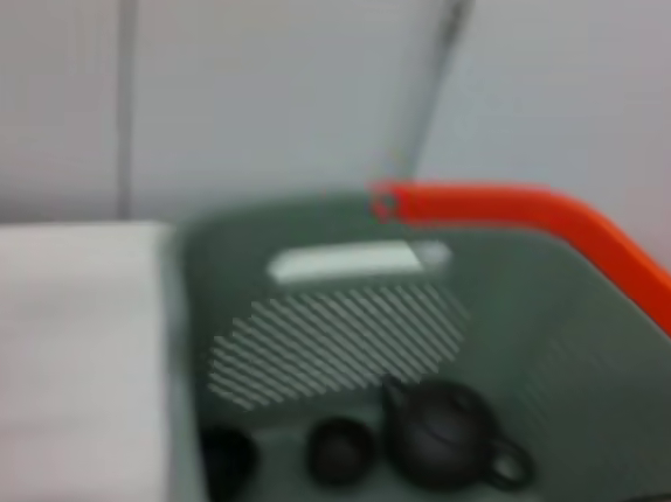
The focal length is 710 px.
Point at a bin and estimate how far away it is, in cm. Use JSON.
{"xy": [339, 350], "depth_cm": 45.1}
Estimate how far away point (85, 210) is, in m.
0.63
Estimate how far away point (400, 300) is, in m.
0.44
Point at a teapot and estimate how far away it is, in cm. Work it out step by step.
Pixel: (448, 439)
Edges: (457, 490), (458, 385)
Apparent span = sqrt((458 - 457)^2 + (490 - 385)^2) = 105 px
Actual span ≈ 6.6 cm
Distance = focal length * actual span / apparent span = 710 * 6.6 / 105 = 44.6 cm
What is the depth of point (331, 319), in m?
0.43
